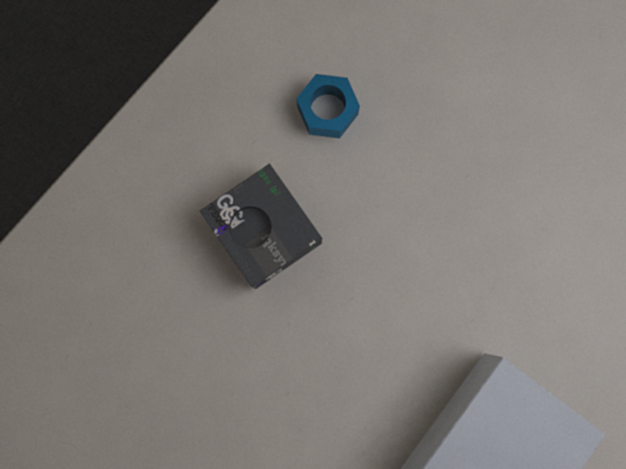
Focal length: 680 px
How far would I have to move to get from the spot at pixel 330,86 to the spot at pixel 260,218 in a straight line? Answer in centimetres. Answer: 10.6
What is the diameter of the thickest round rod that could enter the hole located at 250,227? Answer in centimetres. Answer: 2.8
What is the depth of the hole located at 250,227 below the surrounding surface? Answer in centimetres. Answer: 0.8
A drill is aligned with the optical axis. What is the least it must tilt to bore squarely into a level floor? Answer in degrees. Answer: 7
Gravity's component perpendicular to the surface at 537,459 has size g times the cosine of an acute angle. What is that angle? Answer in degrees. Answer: 0
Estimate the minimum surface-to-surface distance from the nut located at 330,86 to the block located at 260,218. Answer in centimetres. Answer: 3.8
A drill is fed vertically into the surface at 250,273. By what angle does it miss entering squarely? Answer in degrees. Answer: 0
